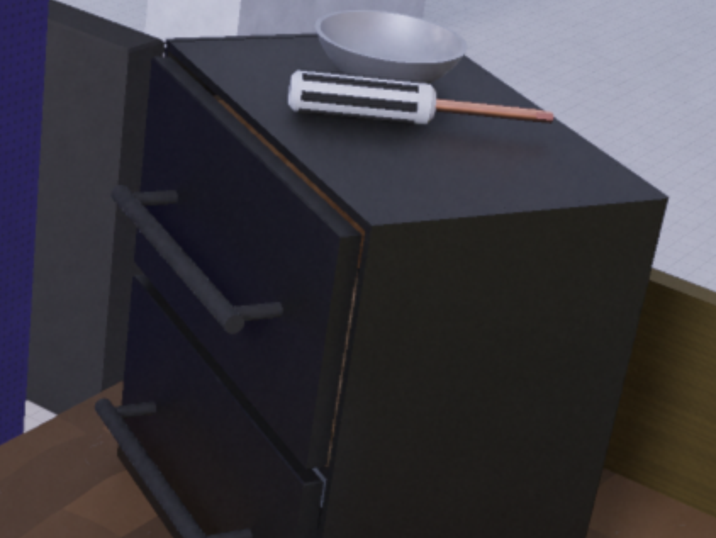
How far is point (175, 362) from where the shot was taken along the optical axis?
104.6 centimetres

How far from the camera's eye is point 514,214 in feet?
2.89

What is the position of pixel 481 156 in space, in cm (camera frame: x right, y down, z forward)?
(6.6, -6.0, 94.2)

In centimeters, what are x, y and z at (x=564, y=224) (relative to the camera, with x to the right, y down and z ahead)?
(10.5, -2.2, 89.8)

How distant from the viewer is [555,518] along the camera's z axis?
3.273 feet

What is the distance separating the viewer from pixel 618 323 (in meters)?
0.95

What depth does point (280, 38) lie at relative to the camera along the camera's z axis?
1072 mm

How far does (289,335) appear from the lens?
0.91m

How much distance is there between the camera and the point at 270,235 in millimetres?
913

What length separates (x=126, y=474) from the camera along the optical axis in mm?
1147

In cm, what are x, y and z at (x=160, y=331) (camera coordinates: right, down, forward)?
(-12.0, 3.8, 106.2)

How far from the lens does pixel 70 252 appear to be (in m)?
2.37
